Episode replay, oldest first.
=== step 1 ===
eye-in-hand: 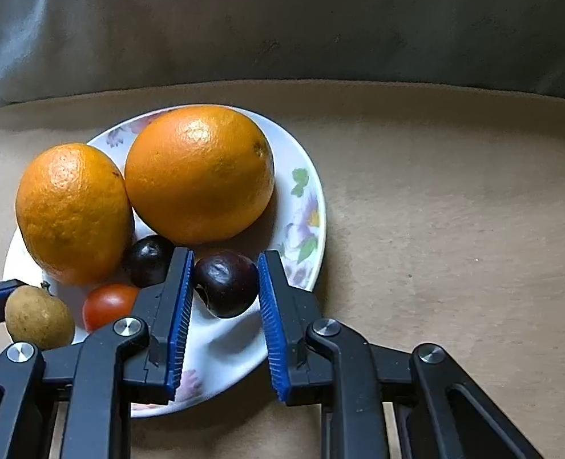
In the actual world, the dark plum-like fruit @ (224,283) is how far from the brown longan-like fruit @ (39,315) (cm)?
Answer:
6.7 cm
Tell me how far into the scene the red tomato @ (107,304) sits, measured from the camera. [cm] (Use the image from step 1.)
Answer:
13.8 cm
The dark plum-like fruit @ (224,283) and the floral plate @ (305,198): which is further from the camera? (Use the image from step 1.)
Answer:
the floral plate
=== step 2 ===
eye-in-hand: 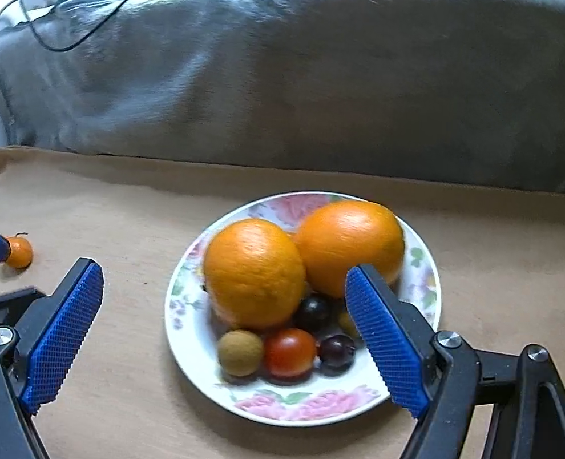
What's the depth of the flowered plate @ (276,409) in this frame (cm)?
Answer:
17.6 cm
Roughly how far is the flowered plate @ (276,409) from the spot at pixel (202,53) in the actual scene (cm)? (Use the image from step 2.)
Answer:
26.0 cm
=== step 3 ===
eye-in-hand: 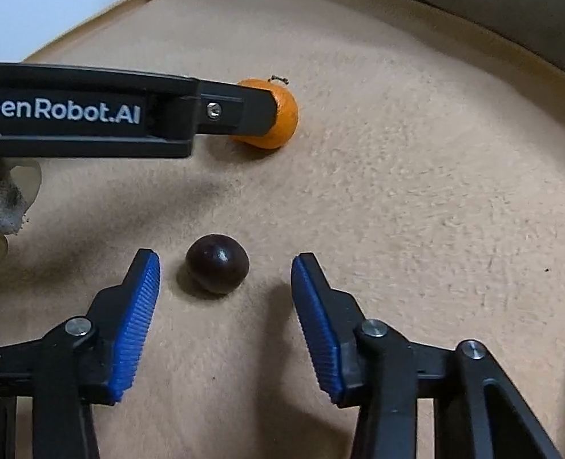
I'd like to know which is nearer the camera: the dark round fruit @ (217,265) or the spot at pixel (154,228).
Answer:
the dark round fruit @ (217,265)
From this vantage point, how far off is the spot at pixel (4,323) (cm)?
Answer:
12.5 cm
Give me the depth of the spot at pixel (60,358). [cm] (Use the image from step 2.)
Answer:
7.4 cm
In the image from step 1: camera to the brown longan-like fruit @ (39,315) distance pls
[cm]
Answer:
9.9 cm
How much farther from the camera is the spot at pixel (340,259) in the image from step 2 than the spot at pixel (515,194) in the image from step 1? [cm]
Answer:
4.4 cm
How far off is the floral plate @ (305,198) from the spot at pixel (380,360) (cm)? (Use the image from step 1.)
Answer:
9.1 cm
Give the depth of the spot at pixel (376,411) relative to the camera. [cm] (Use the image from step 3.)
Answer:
6.0 cm
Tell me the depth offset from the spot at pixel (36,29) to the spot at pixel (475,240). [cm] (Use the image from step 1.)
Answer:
-3.8 cm
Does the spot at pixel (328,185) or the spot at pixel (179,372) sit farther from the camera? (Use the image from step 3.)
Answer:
the spot at pixel (328,185)
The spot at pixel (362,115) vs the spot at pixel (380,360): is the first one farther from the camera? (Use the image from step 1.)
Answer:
yep
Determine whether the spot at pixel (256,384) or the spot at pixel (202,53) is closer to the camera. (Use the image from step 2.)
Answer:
the spot at pixel (256,384)
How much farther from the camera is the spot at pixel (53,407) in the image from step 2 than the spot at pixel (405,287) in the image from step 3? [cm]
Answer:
6.0 cm
